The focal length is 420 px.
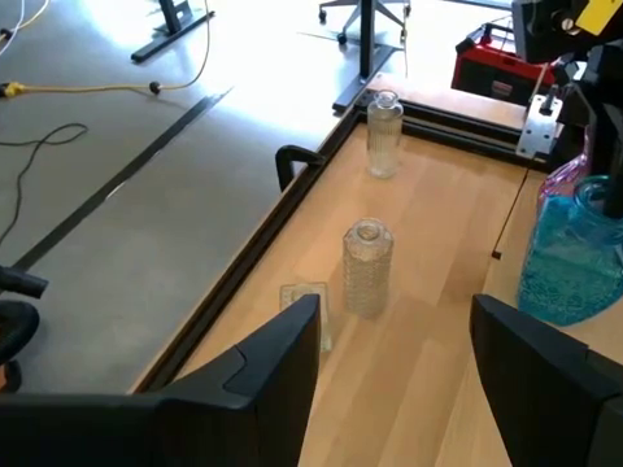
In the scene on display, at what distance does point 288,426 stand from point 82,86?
2.895m

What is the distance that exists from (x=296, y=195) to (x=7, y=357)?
33.09 inches

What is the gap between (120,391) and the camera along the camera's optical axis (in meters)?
1.345

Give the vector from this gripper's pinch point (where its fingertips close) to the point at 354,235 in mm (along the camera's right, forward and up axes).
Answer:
(24, 325, 18)

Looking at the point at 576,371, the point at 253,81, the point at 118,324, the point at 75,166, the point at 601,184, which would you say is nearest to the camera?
the point at 576,371

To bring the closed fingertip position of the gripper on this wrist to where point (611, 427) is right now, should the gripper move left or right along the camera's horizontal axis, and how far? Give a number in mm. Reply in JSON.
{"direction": "right", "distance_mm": 18}

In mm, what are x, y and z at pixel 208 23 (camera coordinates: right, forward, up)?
(-695, 2952, 1430)

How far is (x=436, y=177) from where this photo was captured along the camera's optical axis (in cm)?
66.3

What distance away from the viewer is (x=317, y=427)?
0.433 m

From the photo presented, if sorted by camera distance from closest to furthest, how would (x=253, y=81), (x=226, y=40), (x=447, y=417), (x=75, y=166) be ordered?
(x=447, y=417)
(x=75, y=166)
(x=253, y=81)
(x=226, y=40)

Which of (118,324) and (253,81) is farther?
(253,81)

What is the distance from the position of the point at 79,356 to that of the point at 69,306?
21.8cm

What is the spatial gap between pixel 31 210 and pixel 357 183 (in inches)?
69.78

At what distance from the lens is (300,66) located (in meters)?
2.542

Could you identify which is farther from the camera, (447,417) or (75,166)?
(75,166)

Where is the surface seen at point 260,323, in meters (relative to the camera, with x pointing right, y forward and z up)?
(-0.061, 0.519, -0.110)

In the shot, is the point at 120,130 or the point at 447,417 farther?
the point at 120,130

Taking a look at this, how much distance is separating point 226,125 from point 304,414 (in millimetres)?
2250

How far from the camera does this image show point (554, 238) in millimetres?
270

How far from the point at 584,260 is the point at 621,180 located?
5.9 cm

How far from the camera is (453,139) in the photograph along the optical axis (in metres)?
0.701

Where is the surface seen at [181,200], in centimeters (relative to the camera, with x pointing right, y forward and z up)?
(-55.5, 187.6, 14.2)

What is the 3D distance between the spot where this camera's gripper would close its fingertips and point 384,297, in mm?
404

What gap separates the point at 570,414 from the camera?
60 millimetres

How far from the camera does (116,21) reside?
3.038 metres

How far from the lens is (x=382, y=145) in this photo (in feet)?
2.052

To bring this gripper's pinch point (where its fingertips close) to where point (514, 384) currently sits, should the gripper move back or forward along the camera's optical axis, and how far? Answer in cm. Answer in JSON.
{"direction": "back", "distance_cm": 3.1}
